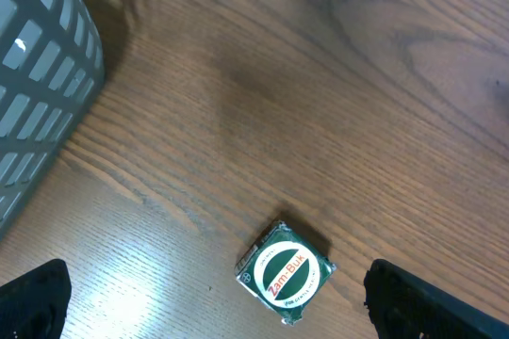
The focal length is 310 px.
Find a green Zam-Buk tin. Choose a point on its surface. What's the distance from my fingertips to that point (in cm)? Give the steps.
Where the fingertips would meet: pixel (212, 278), depth ≈ 9.5 cm
Green Zam-Buk tin: pixel (283, 271), depth ≈ 26.1 cm
Forward = object depth - fingertip depth = 26.1 - 9.5 = 16.6 cm
Right of the fingertips ≈ 5.9 cm
Down from the fingertips ≈ 5.3 cm
Distance = √(forward² + right² + down²) = √(16.6² + 5.9² + 5.3²) = 18.4 cm
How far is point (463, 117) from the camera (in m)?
0.294
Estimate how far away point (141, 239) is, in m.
0.288
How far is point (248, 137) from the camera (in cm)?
29.1
